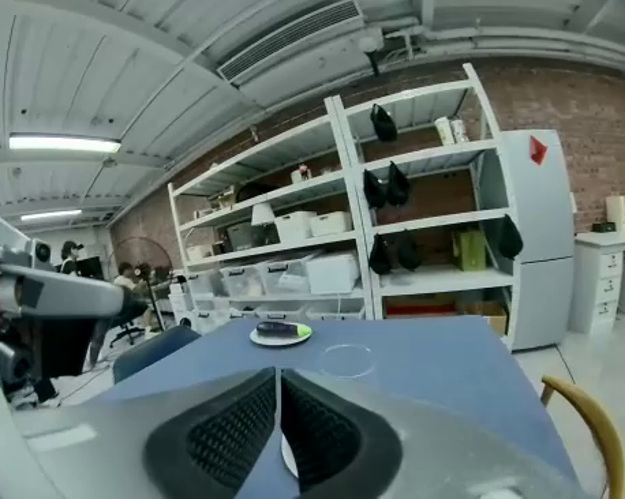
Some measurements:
Q: Does point (152, 220) lie beyond 20 ft of the camera? Return a boolean.
A: false
Q: Point (182, 199) and point (344, 216): distance?
A: ~8.8 ft
Q: Please determine whether point (359, 177) is closer to the camera than point (182, 199). Return a boolean.
A: true
Q: How far back from the lens is point (309, 321)?
A: ~2.0 ft
Q: What's the range from the camera to point (344, 216)?
A: ~4.9 ft
Q: In terms of distance from the camera, does point (238, 361) exceed point (321, 188)? Return a boolean.
A: false
